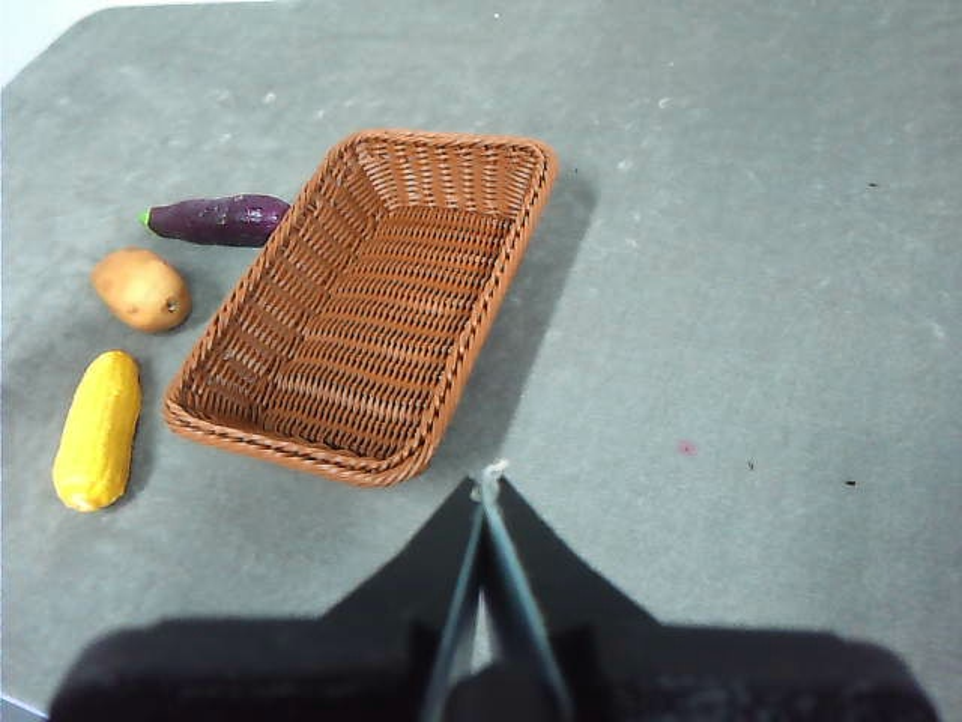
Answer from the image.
Relative to the end effector, the yellow vegetable falls on the left.
By my estimate, the yellow vegetable is 18.6 in from the camera.
